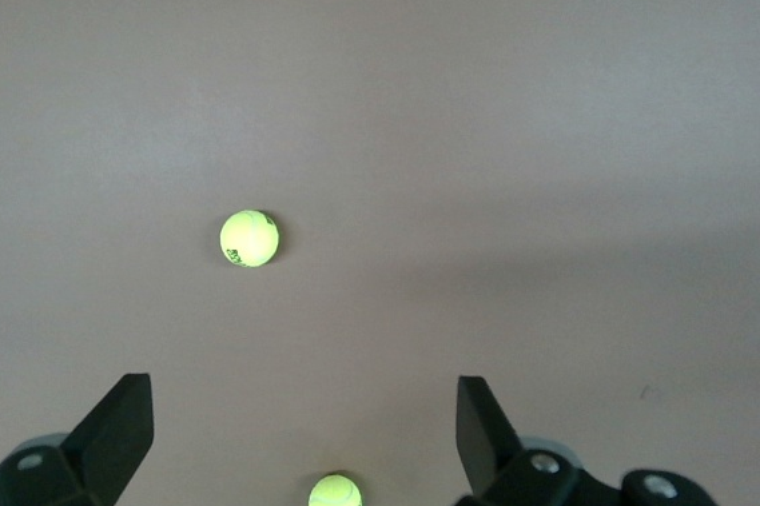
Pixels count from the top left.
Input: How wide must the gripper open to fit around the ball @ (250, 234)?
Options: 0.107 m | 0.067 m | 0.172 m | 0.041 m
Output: 0.067 m
